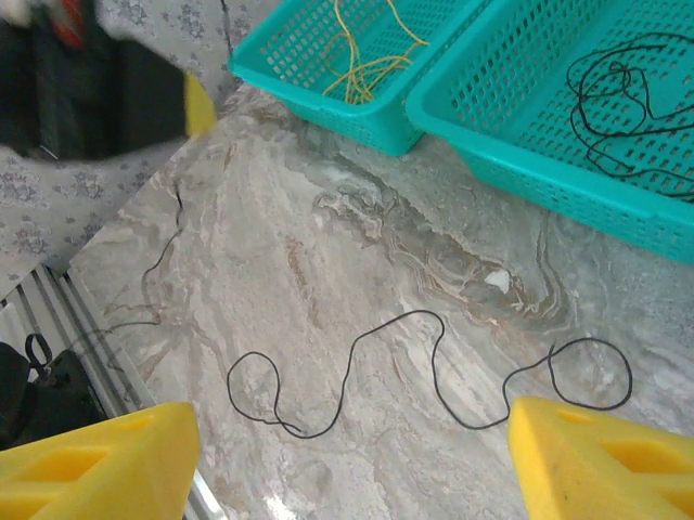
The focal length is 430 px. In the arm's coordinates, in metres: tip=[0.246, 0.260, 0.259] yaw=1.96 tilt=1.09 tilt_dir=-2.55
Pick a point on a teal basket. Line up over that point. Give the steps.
Teal basket: at (497, 98)
Going straight down, the gripper lands at: (490, 504)
Error right in the image ≈ 0.078 m
Error up in the image ≈ 0.320 m
Image right, in the arm's axes = (cos(yaw), sin(yaw)) = (cos(1.96), sin(1.96)) = (-0.379, 0.925)
Image up, in the arm's axes = (-sin(yaw), cos(yaw)) = (-0.925, -0.379)
Move = error right * image right + error up * image up = 0.078 * (-0.379, 0.925) + 0.320 * (-0.925, -0.379) = (-0.326, -0.049) m
Target = tip + move = (0.246, 0.260) + (-0.326, -0.049) = (-0.080, 0.211) m
Distance to move = sqrt((-0.326)^2 + (-0.049)^2) = 0.330 m
Lined up before the move (within 0.02 m)? 0.330 >= 0.02, so no
